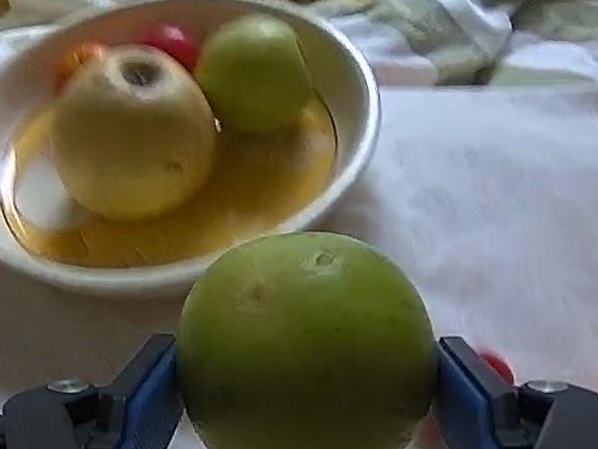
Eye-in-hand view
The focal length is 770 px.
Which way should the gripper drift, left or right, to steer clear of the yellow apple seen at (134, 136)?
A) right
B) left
A)
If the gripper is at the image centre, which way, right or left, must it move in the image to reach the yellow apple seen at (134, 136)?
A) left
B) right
A)
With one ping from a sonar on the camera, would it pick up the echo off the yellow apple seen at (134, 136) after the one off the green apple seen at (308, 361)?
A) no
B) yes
B)
